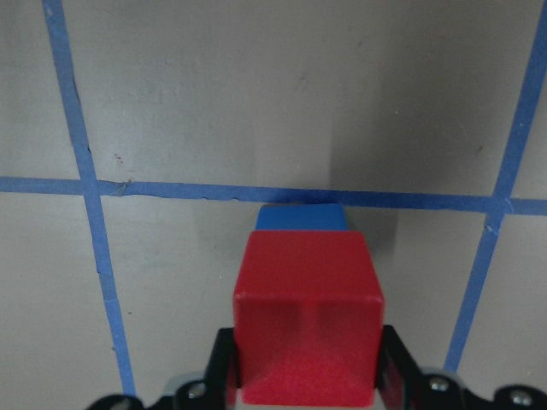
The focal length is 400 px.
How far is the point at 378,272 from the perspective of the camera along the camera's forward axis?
24.8cm

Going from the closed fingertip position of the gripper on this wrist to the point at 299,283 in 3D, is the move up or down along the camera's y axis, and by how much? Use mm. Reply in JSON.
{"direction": "up", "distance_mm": 32}

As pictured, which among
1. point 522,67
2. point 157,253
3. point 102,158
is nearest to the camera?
point 522,67

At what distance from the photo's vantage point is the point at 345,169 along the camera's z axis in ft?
0.724

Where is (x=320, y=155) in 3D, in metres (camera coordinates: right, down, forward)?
(0.023, -0.026, 0.218)

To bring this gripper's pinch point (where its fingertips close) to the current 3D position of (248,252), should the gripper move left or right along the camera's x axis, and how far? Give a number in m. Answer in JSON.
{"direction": "left", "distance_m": 0.023}

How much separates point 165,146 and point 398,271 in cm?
15.9

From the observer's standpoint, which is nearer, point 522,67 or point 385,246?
point 522,67

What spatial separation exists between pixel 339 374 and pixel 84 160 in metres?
0.183

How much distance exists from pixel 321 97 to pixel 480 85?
7.9cm

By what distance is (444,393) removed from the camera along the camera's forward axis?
0.347 ft

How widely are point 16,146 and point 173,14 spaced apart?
12.2 cm

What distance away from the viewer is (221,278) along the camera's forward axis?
25.8 cm

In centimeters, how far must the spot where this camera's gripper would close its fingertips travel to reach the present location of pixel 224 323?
12.7

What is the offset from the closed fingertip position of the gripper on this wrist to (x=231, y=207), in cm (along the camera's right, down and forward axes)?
(-3.9, -5.7, 7.6)

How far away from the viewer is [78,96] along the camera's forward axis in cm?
21.3

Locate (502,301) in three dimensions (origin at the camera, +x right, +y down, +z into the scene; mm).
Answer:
(143, 64, 252)

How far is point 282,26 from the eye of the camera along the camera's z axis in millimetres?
192

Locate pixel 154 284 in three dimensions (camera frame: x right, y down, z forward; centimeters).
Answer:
(-8.3, 5.5, 26.4)

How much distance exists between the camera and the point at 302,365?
5.35 inches

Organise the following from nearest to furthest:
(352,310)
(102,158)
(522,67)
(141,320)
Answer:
(352,310) → (522,67) → (102,158) → (141,320)

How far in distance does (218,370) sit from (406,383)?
5.7 centimetres

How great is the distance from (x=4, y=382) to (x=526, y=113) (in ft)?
1.359

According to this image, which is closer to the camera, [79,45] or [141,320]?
[79,45]

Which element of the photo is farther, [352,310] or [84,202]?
[84,202]

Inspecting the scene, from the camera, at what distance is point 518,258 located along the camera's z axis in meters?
0.238

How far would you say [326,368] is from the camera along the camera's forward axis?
0.136m
